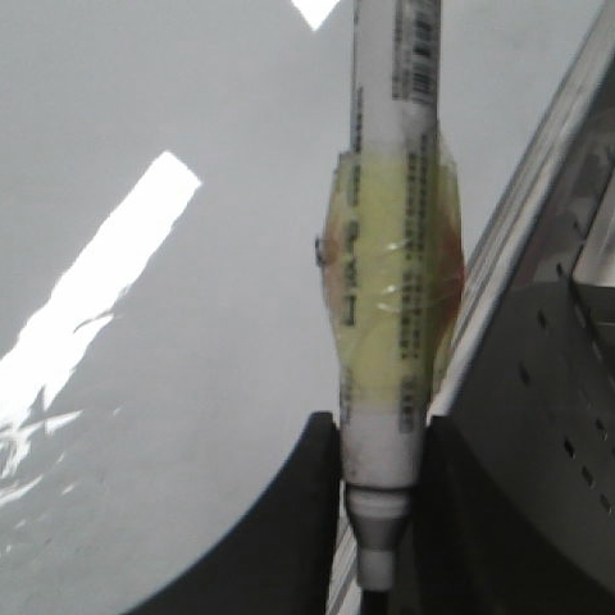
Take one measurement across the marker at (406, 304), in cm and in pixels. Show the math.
Physical size: about 2.5 cm
Edges: (328, 310), (461, 301)
Size in the image = sqrt((461 - 328)^2 + (310 - 301)^2) = 133 px
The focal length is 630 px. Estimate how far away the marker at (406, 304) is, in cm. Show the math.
Distance from the camera = focal length * physical size / size in the image = 630 * 2.5 / 133 = 11.8 cm
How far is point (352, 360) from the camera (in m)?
0.110
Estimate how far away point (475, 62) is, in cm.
32.9
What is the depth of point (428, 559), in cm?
9.5
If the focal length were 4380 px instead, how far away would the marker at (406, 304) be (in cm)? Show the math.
Distance from the camera = focal length * physical size / size in the image = 4380 * 2.5 / 133 = 82.3 cm
